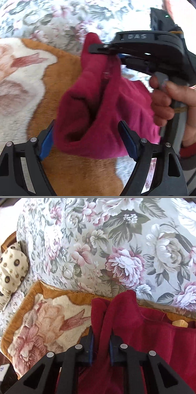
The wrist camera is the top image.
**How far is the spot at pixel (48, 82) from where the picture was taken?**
151 mm

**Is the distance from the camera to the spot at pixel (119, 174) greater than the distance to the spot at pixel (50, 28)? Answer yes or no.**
no

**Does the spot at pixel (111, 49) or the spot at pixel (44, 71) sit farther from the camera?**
the spot at pixel (44, 71)

